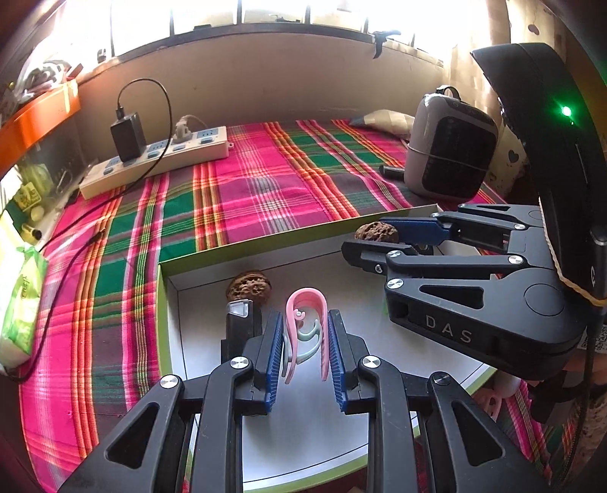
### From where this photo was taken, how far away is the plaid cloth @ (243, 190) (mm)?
241 millimeters

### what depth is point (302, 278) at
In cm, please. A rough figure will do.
17 centimeters

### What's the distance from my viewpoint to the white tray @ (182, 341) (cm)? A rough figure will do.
14 centimeters

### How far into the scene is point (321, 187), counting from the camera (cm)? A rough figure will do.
25 centimeters

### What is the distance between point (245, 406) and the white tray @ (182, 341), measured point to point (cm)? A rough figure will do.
10 centimeters

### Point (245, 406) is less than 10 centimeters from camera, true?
Yes

